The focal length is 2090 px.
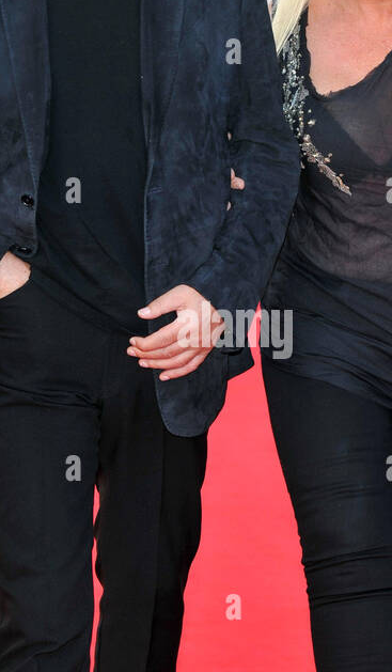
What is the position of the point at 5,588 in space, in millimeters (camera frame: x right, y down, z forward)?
(-301, 399, 3309)

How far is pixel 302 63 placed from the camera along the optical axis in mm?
3613

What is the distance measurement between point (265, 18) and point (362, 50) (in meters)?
0.24

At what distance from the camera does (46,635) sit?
3283 millimetres

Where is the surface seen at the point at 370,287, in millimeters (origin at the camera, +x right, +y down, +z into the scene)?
(293, -81, 3517)

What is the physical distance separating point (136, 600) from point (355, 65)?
3.22 feet

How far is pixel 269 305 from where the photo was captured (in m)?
3.64

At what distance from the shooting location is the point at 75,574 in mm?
3313

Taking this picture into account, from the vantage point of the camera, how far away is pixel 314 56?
3613mm

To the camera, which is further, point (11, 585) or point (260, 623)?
point (260, 623)

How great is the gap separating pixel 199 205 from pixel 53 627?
702mm

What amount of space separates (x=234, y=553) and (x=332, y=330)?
1992 mm

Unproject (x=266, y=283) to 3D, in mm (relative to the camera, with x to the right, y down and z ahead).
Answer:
(114, -85, 3390)

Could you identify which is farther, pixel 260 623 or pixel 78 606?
pixel 260 623

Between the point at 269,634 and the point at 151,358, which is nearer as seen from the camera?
the point at 151,358

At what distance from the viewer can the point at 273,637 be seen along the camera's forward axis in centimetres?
485

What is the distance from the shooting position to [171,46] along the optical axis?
10.7 feet

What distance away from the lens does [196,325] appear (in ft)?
10.5

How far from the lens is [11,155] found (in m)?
3.21

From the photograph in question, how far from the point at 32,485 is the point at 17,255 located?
1.19 feet

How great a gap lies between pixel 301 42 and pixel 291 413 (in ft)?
2.14
